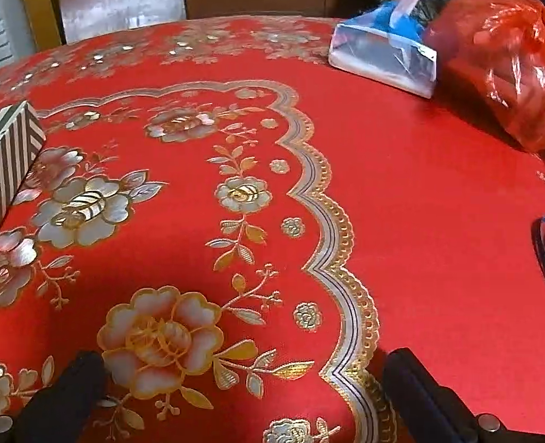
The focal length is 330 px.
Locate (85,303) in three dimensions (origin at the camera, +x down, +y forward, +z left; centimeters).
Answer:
(3.3, 11.8, 7.8)

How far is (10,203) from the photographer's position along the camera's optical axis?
0.507 feet

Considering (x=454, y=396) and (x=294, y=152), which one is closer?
(x=454, y=396)

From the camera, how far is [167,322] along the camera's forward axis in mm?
117

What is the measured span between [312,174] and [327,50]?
0.227 metres

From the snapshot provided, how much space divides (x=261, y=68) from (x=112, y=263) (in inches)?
8.76

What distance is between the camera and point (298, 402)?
10.0 cm

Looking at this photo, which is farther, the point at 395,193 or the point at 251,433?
the point at 395,193

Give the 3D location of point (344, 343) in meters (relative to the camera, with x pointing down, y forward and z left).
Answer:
(0.045, 0.116, -0.028)

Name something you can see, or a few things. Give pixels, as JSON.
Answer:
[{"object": "orange plastic bag", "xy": [525, 63]}, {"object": "blue-and-clear packet", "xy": [387, 47]}]

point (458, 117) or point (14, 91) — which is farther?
point (14, 91)

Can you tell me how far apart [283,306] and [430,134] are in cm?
18.2

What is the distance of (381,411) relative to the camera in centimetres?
9.9

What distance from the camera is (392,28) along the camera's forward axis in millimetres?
244

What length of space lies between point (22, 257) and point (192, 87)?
182 millimetres

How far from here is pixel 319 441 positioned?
3.59 inches

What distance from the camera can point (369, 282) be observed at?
0.443 ft

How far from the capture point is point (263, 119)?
0.214 m
